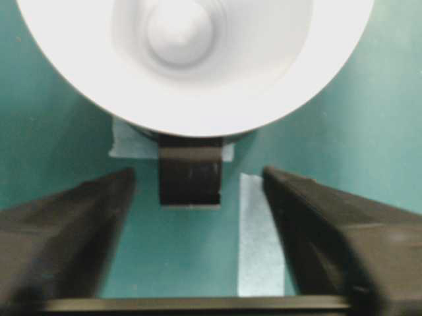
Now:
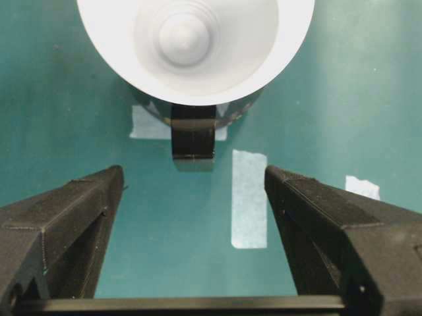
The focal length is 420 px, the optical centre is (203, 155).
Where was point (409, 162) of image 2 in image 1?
out of view
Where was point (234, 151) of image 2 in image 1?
[242, 175]
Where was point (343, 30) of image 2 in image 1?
[383, 22]
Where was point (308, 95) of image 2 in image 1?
[337, 104]
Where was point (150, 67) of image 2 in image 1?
[132, 69]
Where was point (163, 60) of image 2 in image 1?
[152, 58]
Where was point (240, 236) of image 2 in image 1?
[250, 286]
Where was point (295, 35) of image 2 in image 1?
[345, 30]
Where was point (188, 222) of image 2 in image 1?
[184, 266]
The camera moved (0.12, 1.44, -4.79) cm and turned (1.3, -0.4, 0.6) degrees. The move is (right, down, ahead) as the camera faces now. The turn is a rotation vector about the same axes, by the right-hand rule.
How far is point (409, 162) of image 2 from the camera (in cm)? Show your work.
Same point in image 1: out of view, so can't triangulate
Depth by eye ≈ 21.6 cm
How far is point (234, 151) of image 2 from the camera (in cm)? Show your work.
Same point in image 1: (242, 175)
Lens distortion: small
With the camera's turn undone = (242, 175) rotated by (-1.3, 0.4, -0.6) degrees = (245, 184)
Disparity in y = 184 - 151 = 33 px
Pixels from centre = 184 - 155 = 29 px
Depth = (focal length · move down - pixels from centre · move ahead) / disparity = (420 · 1.44 - 29 · (-4.79)) / 33 = (604.8 - (-138.91)) / 33 = 743.71 / 33 = 22.5 cm
